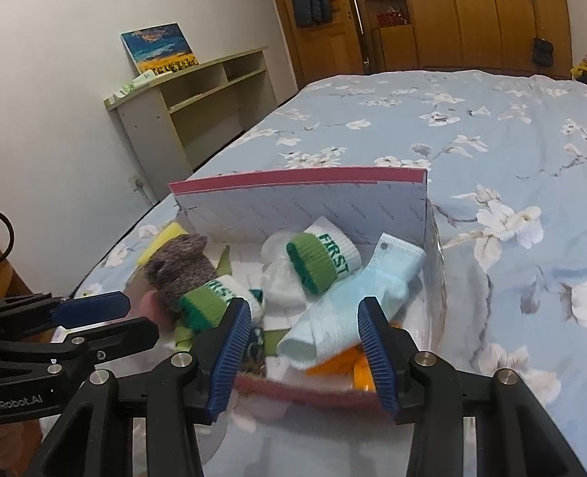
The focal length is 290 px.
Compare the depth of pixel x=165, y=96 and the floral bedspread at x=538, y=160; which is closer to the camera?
floral bedspread at x=538, y=160
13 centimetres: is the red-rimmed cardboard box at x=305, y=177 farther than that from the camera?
yes
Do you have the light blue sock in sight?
yes
